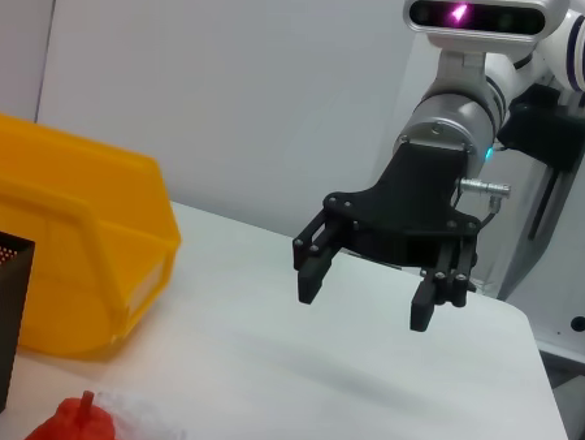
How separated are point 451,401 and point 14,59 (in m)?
0.565

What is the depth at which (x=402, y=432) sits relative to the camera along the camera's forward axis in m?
0.568

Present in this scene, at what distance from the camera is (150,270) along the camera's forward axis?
0.576 m

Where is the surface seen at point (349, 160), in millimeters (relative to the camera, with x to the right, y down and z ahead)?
(66, -69, 928)

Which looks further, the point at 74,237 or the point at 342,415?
the point at 342,415

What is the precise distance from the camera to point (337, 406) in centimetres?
57.7

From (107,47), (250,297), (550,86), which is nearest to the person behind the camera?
(250,297)

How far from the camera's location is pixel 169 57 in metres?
0.905

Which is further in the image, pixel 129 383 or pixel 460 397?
pixel 460 397

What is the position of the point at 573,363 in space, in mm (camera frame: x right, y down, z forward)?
(770, 395, 2225)

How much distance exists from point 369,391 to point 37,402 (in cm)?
25.3

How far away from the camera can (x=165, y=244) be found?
2.048 feet

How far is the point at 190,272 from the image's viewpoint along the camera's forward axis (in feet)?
2.428

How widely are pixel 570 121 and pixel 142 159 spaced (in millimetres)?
1676

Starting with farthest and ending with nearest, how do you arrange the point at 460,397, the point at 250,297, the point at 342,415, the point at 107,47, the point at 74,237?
the point at 107,47 > the point at 250,297 > the point at 460,397 > the point at 342,415 > the point at 74,237

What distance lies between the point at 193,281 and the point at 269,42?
31.6cm

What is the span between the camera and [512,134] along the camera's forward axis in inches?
82.40

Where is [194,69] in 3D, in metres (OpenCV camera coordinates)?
(-0.113, -0.173, 0.907)

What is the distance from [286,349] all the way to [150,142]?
15.38 inches

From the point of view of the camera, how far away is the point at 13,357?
45.7 centimetres

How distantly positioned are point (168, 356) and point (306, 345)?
128mm

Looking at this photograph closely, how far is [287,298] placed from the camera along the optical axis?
29.12 inches

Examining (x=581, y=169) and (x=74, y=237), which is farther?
(x=581, y=169)
